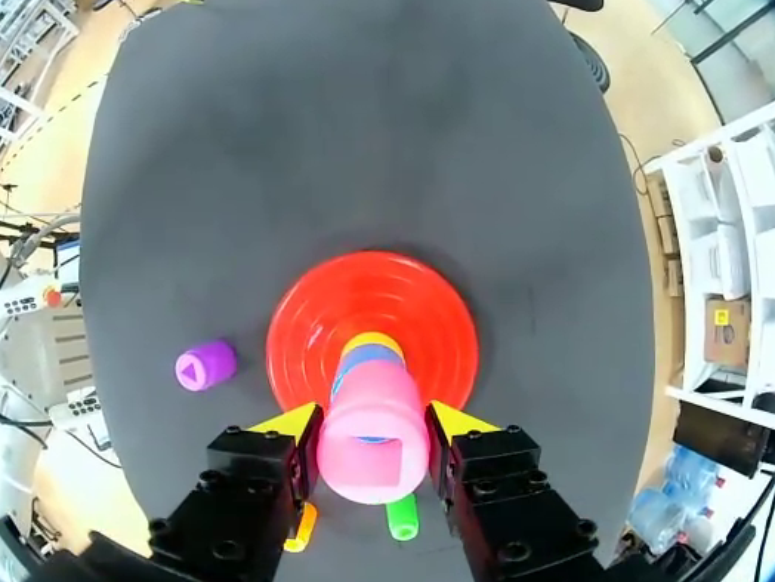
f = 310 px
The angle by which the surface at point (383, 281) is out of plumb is 86°.
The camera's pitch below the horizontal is 89°.
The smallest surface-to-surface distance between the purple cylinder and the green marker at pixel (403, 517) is 177 millimeters.
